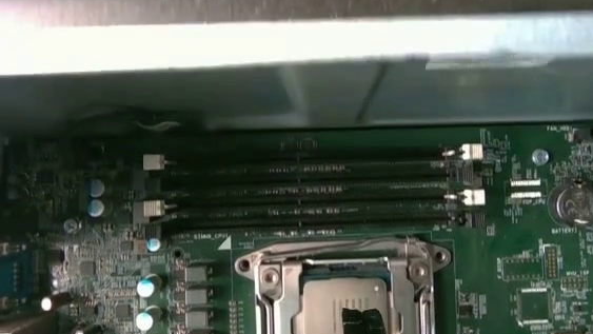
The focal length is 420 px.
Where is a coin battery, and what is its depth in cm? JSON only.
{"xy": [576, 207], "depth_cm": 19.8}
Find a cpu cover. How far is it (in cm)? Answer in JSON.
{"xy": [276, 312], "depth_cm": 19.2}
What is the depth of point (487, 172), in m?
0.204
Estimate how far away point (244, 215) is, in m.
0.199
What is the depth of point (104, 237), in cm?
19.8
